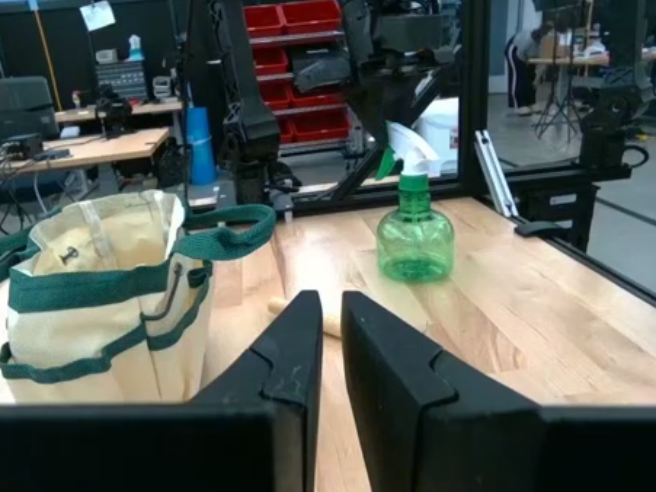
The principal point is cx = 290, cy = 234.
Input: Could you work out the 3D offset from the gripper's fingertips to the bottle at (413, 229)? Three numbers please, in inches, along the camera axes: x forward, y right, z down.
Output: [15.4, 4.8, -1.0]
